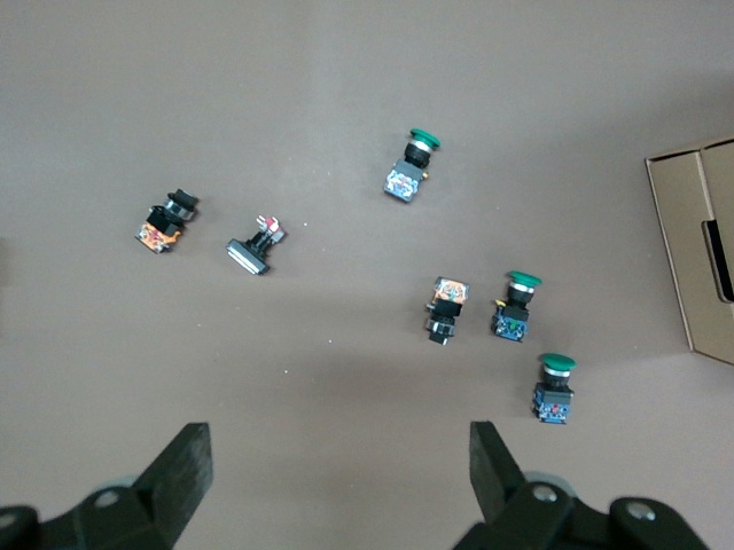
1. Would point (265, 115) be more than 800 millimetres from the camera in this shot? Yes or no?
No.
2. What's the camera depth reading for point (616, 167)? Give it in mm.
About 523 millimetres.
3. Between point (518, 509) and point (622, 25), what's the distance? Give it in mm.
About 592 millimetres.
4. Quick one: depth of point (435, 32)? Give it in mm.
About 512 millimetres.
